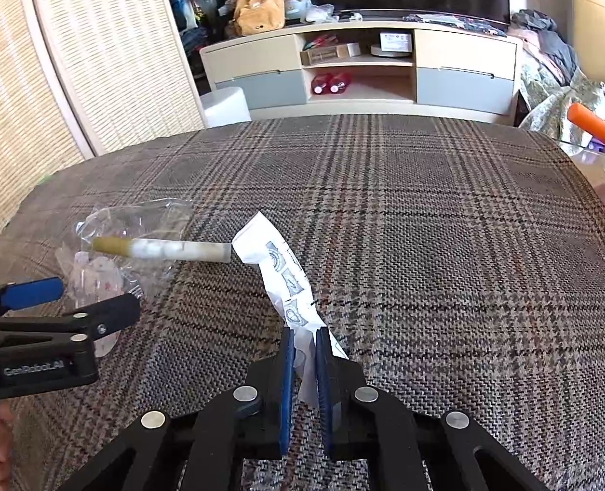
what depth is the crumpled white printed paper located at (x=280, y=271) at
=> 13.6 cm
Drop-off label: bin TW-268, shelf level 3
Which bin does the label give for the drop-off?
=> TW-268
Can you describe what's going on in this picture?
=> Black gripper jaws hold a crumpled strip of white printed paper over a surface covered in plaid fabric. Another gripper is partly visible at the left, near some clear crinkly plastic and a whitish tube-shaped item with a yellowish end. Behind them is a low cream and grey cabinet with drawers and open shelves.
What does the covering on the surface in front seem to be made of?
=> It seems to be made of woven fabric.
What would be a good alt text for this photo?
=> A robot gripper grasps a piece of printed paper above a plaid-covered surface in a cluttered room.
